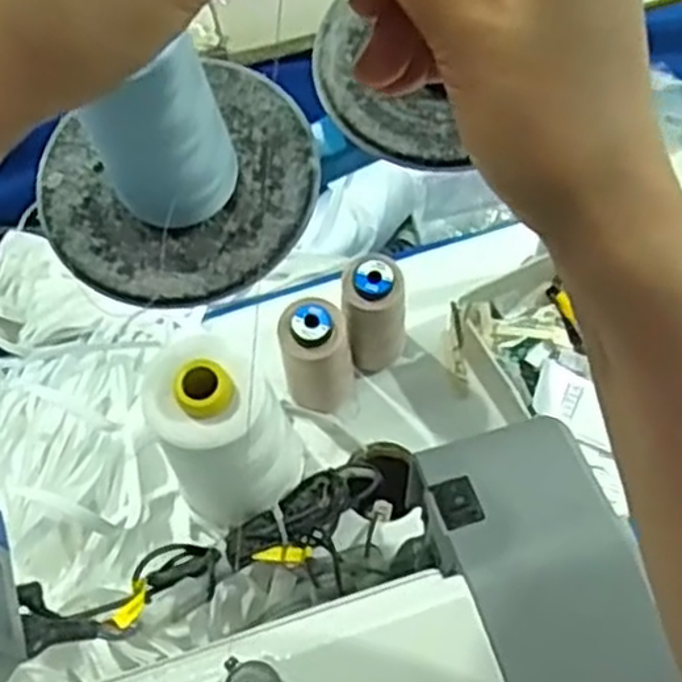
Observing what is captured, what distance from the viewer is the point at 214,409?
1.716 ft

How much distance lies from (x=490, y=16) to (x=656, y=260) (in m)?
0.075

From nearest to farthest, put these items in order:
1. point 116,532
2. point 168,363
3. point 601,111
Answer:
1. point 601,111
2. point 168,363
3. point 116,532

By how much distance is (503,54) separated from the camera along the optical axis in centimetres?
23.7

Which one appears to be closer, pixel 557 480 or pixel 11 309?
pixel 557 480

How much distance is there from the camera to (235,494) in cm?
59.4

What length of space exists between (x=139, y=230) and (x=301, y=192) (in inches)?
2.86

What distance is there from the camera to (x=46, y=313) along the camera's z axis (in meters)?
0.750

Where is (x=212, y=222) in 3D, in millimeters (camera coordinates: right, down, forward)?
(-55, -51, 404)

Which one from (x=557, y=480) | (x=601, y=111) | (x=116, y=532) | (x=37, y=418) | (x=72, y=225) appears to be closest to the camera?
(x=601, y=111)

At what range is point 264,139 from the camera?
0.416 meters

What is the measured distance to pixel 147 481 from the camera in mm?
668

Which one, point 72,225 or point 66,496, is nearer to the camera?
point 72,225

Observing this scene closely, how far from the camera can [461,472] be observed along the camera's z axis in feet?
1.517

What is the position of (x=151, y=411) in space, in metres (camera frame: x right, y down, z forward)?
(-0.107, 0.040, 0.526)

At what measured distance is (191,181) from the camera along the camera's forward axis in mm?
371

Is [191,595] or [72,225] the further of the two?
[191,595]

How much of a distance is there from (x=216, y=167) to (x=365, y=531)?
349 millimetres

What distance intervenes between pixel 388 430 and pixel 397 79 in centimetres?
44.5

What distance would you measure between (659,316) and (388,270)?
377 mm

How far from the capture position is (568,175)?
0.239 meters

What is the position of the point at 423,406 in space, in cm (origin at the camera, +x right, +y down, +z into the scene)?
(6.3, 5.0, 69.7)

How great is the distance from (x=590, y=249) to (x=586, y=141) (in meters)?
0.028
